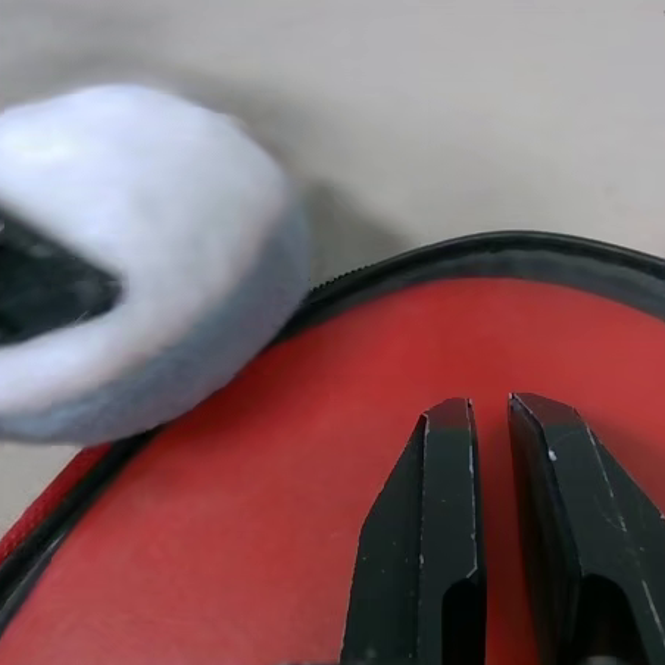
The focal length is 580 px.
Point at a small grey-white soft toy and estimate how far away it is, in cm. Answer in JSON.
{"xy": [139, 181], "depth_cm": 9.2}
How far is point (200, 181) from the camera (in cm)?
9.6
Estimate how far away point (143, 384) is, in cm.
9.2
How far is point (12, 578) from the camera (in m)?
0.107
